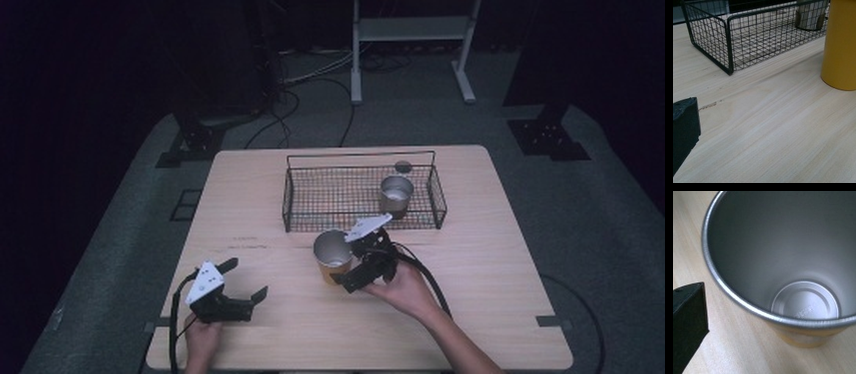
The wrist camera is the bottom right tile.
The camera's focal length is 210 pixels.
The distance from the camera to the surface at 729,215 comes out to four inches.
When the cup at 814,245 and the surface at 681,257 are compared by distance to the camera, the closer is the cup at 814,245.
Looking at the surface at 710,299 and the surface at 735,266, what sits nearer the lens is the surface at 735,266.
